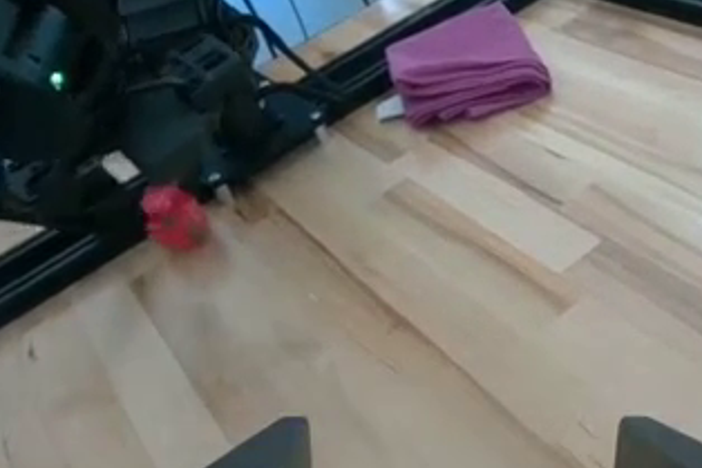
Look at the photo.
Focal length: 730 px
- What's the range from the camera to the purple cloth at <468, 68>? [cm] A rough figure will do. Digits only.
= 63
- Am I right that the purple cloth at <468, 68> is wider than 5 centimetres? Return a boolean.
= true
